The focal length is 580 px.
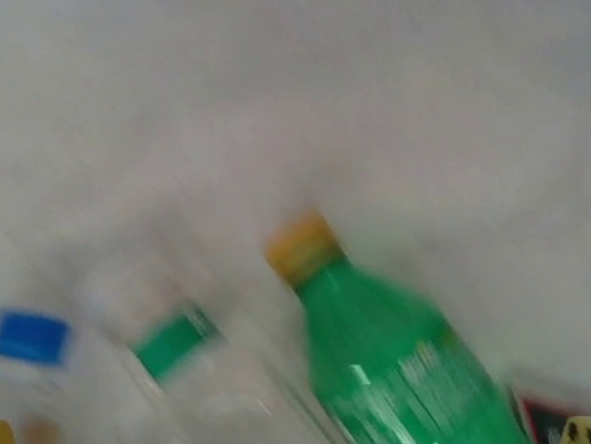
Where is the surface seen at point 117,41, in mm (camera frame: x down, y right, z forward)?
(-91, -89, 287)

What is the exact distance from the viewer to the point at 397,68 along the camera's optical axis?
282 millimetres

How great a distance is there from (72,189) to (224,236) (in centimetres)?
7.8

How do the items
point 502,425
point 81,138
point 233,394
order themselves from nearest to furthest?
1. point 502,425
2. point 233,394
3. point 81,138

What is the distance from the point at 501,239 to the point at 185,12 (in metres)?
0.190

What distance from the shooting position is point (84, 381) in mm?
259

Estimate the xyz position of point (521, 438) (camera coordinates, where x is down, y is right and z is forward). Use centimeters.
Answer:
(8.2, 8.6, 21.8)

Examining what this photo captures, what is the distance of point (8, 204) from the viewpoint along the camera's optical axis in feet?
0.899

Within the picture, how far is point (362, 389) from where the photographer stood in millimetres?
209

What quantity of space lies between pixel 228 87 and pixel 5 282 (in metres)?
0.142

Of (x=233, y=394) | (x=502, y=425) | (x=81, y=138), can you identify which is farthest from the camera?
(x=81, y=138)

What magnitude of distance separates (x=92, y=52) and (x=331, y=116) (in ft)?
0.407

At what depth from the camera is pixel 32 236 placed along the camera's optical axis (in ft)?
0.890

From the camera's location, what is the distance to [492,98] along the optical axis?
0.915 ft

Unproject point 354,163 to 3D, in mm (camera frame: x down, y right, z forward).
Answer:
(-28, 28, 275)

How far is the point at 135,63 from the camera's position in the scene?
28.5cm

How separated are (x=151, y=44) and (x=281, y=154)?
87mm

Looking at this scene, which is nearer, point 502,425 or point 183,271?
point 502,425

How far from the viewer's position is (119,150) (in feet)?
0.911

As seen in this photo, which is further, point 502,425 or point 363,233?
point 363,233

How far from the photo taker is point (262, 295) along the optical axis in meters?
0.265

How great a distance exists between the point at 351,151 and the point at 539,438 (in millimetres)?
152
